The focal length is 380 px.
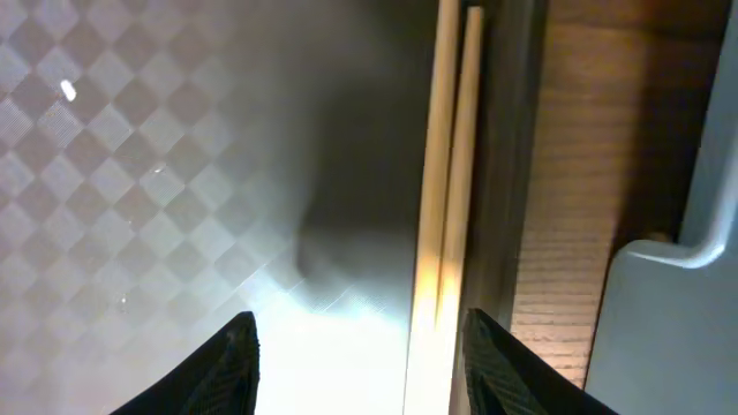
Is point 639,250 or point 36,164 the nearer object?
point 639,250

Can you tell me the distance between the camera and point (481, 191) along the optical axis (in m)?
0.120

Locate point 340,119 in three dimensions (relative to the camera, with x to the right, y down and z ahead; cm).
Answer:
(-0.8, -2.8, 12.0)

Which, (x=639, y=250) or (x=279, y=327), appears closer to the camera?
(x=639, y=250)

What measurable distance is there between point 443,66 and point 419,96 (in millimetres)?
11

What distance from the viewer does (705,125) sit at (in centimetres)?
11.2

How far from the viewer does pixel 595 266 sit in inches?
4.76

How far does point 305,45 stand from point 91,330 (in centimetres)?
12.5

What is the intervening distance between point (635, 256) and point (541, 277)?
2.7cm

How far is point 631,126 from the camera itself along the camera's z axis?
0.379 ft

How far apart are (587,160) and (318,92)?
3.46 inches

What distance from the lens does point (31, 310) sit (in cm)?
13.3

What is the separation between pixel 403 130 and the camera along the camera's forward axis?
120 millimetres

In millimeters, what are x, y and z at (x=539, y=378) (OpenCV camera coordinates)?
(29, 29, 63)

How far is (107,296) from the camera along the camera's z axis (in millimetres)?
131

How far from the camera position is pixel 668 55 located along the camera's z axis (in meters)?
0.113
